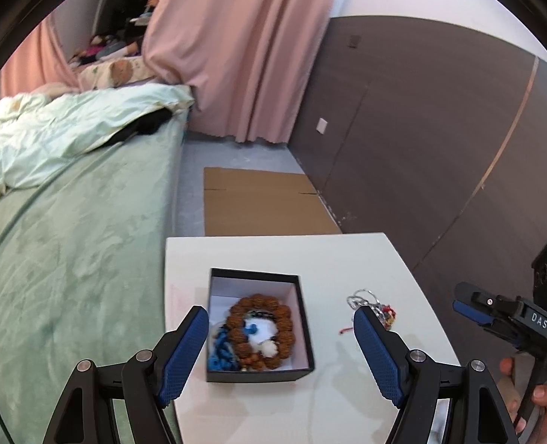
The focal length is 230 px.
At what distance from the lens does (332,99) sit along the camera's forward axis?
125.0 cm

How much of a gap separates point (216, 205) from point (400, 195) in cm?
84.6

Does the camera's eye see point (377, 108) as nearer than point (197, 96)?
Yes

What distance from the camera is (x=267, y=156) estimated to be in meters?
1.67

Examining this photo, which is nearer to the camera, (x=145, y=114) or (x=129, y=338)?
(x=129, y=338)

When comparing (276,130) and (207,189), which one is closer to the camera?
(207,189)

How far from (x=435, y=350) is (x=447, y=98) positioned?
81.5cm

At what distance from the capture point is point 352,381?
0.23m

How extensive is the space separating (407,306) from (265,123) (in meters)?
1.59

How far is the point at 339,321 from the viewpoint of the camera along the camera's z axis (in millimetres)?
297

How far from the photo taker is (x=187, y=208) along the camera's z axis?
1054mm

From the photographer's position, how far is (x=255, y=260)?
34.5 cm

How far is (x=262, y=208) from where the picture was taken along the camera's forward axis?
1185 millimetres

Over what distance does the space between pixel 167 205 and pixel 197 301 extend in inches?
9.37

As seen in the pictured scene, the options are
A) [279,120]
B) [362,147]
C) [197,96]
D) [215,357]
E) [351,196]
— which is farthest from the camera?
[279,120]

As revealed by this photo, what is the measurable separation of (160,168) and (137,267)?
29.1cm

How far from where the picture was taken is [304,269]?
1.165 ft

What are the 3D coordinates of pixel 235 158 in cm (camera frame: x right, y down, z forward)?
(-26.3, -44.2, 153.9)

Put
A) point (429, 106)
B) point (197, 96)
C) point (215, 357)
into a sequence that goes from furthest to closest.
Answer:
point (197, 96)
point (429, 106)
point (215, 357)

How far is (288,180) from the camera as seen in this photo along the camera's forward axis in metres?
1.46

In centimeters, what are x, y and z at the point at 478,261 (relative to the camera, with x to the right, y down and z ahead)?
(62.9, 9.9, 49.2)

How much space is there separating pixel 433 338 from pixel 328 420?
245 millimetres

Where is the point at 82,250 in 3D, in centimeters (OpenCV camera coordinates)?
(-30.0, 3.3, 26.9)
